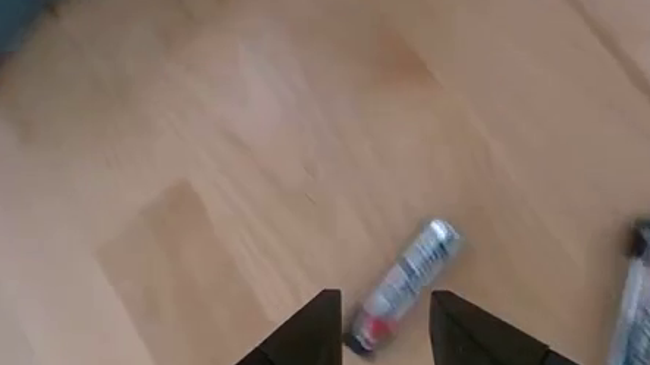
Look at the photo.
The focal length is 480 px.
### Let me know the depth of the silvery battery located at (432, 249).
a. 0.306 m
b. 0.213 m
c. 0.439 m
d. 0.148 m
d

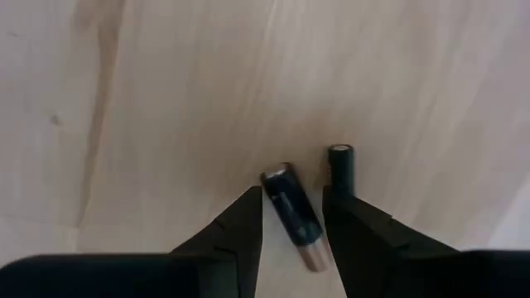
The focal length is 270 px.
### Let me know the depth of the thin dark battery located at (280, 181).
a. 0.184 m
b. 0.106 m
b

